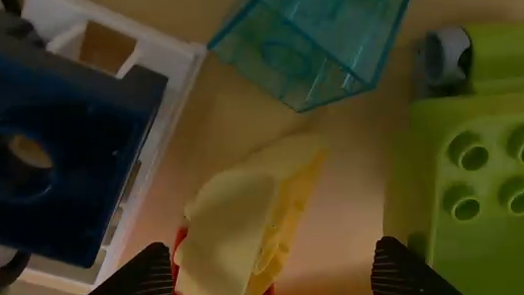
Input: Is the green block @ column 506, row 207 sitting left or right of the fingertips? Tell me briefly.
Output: right
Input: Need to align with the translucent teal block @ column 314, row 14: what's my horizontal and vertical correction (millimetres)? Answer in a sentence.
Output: Adjust 9 mm right and 56 mm up.
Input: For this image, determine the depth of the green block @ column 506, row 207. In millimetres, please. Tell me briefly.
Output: Estimated at 94 mm.
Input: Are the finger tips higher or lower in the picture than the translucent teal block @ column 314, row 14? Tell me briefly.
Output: The finger tips are lower in the picture.
